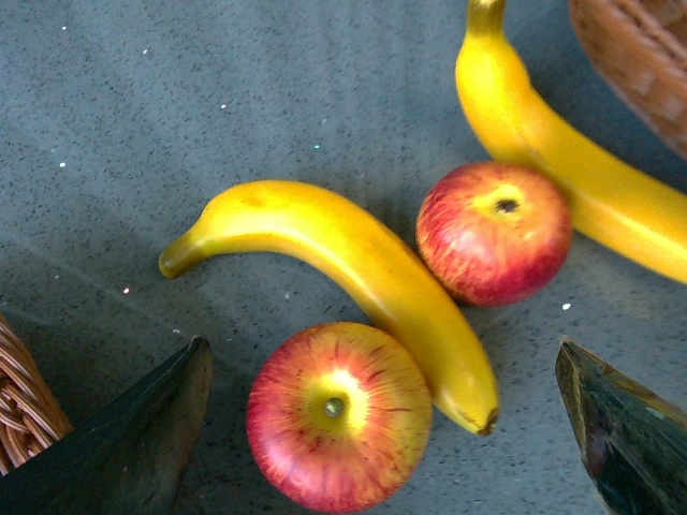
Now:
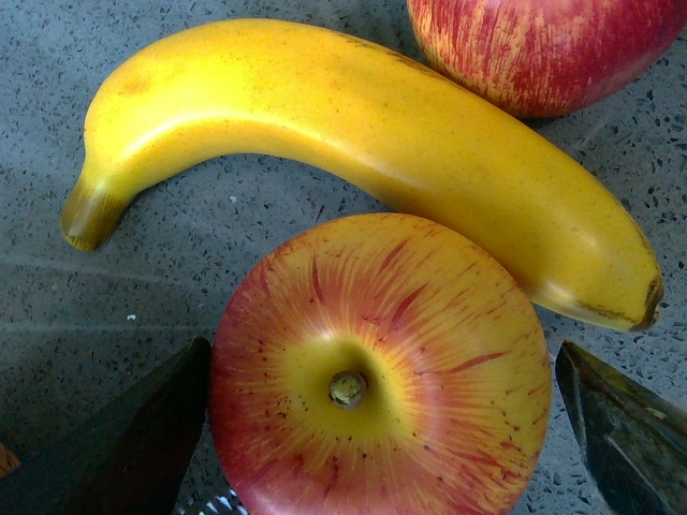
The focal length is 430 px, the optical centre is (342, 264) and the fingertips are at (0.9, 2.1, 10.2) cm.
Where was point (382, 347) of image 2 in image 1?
[359, 390]
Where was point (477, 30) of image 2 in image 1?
[445, 256]
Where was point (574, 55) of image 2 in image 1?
[485, 285]
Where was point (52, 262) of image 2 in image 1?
[131, 273]
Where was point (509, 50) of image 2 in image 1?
[457, 271]
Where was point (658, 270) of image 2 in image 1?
[498, 406]
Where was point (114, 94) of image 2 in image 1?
[238, 200]
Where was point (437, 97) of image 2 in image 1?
[417, 277]
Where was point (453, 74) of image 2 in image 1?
[429, 266]
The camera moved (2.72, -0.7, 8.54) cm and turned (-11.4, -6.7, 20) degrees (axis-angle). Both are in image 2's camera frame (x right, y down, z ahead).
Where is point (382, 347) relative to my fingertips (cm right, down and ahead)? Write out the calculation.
Match in image 1: (359, 390)
Lens distortion: small
With the camera's turn undone = (359, 390) rotated by (11.4, 6.7, -20) degrees = (434, 282)
Disparity in y = 282 - 347 = -65 px
Pixels from centre = 282 - 264 = 18 px
Depth = (focal length * move down - pixels from centre * move ahead) / disparity = (430 * (-0.7) - 18 * 8.54) / (-65) = (-301 - 153.72) / (-65) = -454.72 / (-65) = 7.0 cm
Right of the camera = (x - centre x) * depth / focal length = (382 - 342) * 7.0 / 430 = 0.7 cm
Down from the camera = (y - centre y) * depth / focal length = (347 - 264) * 7.0 / 430 = 1.4 cm
Offset = (right, down, depth) - fingertips = (0.7, 1.4, 7.0) - (0.9, 2.1, 10.2) = (-0.2, -0.7, -3.2) cm
If I closed now, would that point be between the fingertips? no
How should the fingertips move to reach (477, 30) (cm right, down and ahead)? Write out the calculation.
Match in image 1: (445, 256)
Lens distortion: small
With the camera's turn undone = (445, 256) rotated by (11.4, 6.7, -20) degrees = (478, 122)
Disparity in y = 122 - 30 = 92 px
Pixels from centre = 122 - 264 = -142 px
Depth = (focal length * move down - pixels from centre * move ahead) / disparity = (430 * (-0.7) - (-142) * 8.54) / 92 = (-301 - (-1212.68)) / 92 = 911.68 / 92 = 9.9 cm
Right of the camera = (x - centre x) * depth / focal length = (477 - 342) * 9.9 / 430 = 3.1 cm
Down from the camera = (y - centre y) * depth / focal length = (30 - 264) * 9.9 / 430 = -5.4 cm
Offset = (right, down, depth) - fingertips = (3.1, -5.4, 9.9) - (0.9, 2.1, 10.2) = (2.2, -7.5, -0.3) cm
If I closed now, would that point be between the fingertips? no
